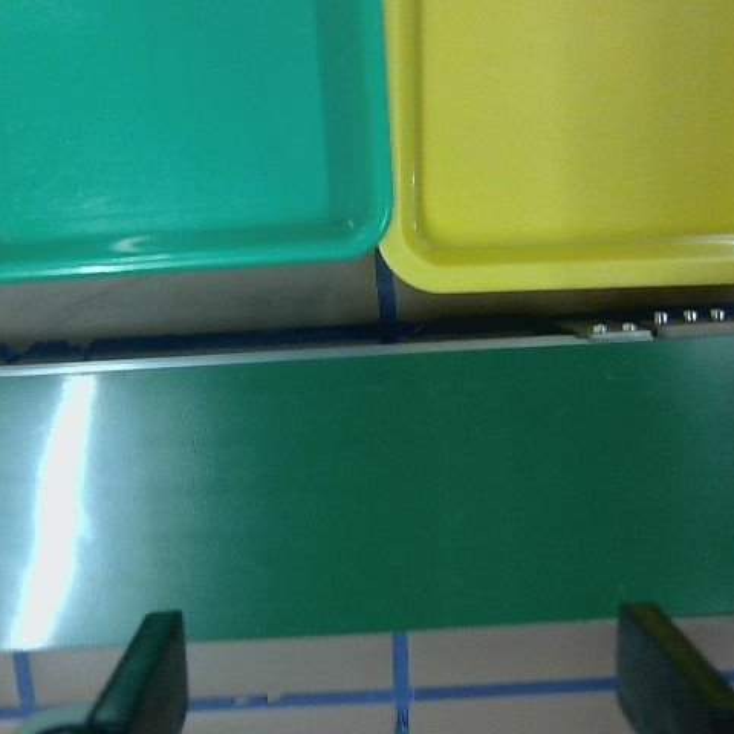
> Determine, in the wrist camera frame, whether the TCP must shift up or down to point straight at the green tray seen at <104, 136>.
Up.
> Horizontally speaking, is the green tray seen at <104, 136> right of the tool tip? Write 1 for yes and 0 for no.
0
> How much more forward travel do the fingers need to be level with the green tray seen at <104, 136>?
Roughly 25.0 centimetres.
